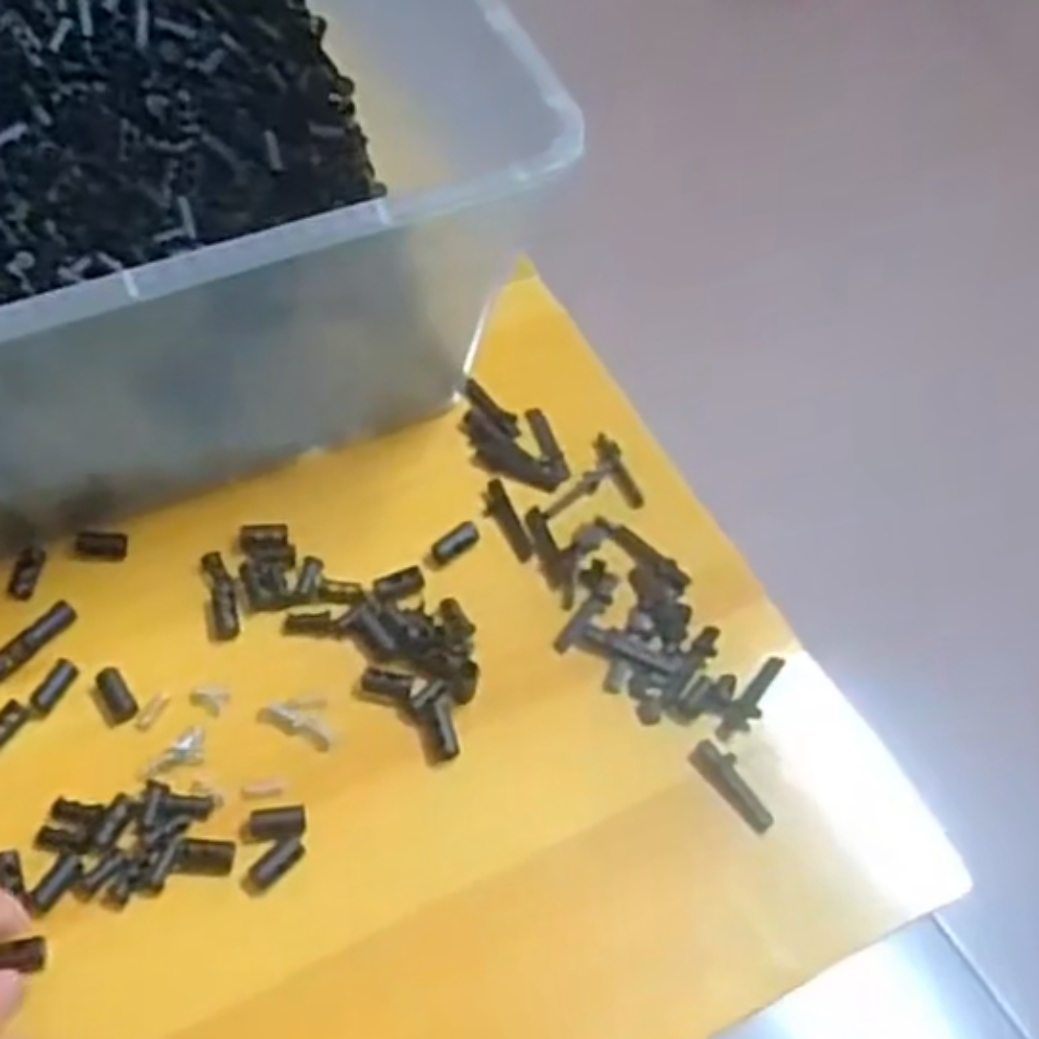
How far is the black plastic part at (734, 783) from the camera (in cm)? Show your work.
Endpoints: (696, 744), (773, 826)
Physical span ≈ 3.9 cm
Span in pixels = √((773 − 696)² + (826 − 744)²) = 112 px
Focal length ≈ 1250 px
Distance = focal length × physical span / span in pixels = 1250 × 3.9 / 112 = 43.5 cm
